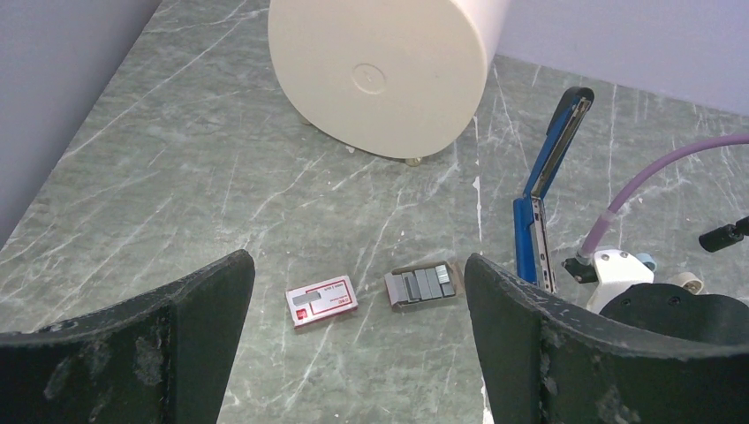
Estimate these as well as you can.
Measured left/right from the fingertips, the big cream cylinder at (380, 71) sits 10 mm right.
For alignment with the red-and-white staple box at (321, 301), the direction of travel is left.
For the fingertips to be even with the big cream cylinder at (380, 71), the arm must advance 269 mm.
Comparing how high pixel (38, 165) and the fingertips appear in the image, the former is higher.
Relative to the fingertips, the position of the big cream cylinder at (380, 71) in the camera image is higher.
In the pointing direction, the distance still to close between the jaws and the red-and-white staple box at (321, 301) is 97 mm.
